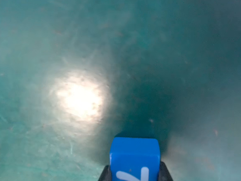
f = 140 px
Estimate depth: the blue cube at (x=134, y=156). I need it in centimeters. Estimated at 8.2 cm.
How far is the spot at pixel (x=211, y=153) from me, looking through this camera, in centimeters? Depth: 9.3 cm.
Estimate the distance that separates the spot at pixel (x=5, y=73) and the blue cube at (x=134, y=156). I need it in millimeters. Around 92 mm.
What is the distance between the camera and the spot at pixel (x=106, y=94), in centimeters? Roughly 8.8 cm.
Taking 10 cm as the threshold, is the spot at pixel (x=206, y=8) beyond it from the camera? no
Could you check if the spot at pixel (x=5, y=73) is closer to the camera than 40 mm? no
